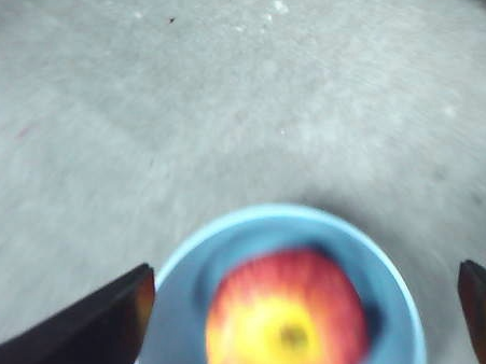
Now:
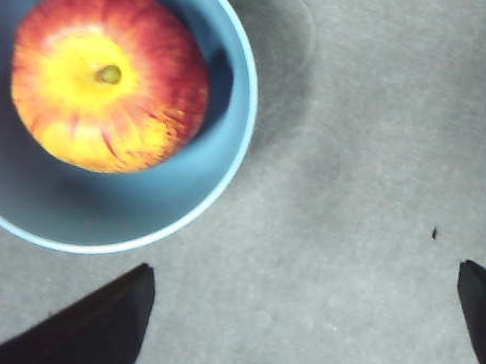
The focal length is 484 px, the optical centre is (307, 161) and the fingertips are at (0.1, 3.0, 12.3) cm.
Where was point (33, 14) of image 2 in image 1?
[224, 285]
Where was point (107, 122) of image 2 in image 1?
out of view
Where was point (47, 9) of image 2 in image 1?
[237, 281]
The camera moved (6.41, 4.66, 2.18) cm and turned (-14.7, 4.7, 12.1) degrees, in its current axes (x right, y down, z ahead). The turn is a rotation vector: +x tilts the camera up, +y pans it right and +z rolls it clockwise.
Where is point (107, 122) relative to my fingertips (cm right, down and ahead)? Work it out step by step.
In image 1: out of view, so can't triangulate
Depth ≈ 17.4 cm
Right of the camera = (x − centre x) × depth ÷ focal length = (107 − 307) × 17.4 ÷ 484 = -7.2 cm
Down from the camera = (y − centre y) × depth ÷ focal length = (122 − 161) × 17.4 ÷ 484 = -1.4 cm
From the fingertips = (right, down, depth) − fingertips = (-7.2, -1.4, 17.4) − (0.1, 3.0, 12.3) = (-7.3, -4.4, 5.1) cm
If I closed now, would that point be between the fingertips? no
